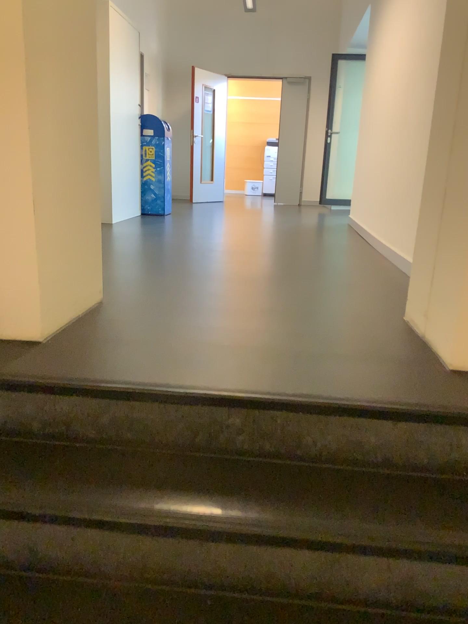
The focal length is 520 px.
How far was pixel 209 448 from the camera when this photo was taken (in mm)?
1322

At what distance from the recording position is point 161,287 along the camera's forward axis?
2.38 meters

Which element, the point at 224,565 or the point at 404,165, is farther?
the point at 404,165

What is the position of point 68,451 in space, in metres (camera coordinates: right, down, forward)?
(-0.41, 0.37, 1.30)

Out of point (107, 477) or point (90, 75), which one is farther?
point (90, 75)

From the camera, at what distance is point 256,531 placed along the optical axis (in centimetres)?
106

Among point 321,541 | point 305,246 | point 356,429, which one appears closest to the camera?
point 321,541

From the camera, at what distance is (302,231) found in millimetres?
4691

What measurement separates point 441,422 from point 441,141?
98cm

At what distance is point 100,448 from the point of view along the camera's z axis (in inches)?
51.8

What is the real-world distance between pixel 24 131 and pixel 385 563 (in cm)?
142

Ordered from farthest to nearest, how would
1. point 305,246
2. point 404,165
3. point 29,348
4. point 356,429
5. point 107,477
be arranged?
point 305,246 → point 404,165 → point 29,348 → point 356,429 → point 107,477

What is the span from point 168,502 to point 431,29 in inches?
129

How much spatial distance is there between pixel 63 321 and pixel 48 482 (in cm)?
70

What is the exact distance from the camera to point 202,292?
2.32 m

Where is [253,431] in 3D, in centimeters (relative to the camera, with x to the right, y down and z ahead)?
(5, 32, 131)

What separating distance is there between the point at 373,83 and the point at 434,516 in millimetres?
3536

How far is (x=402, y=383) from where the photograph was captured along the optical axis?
1.42m

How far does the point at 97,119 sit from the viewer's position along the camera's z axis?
6.69ft

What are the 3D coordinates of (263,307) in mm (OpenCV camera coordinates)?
(123, 8, 2113)

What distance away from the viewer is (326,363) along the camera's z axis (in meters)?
1.52

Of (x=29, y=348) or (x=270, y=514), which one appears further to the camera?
(x=29, y=348)

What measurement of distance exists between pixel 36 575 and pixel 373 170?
348 cm
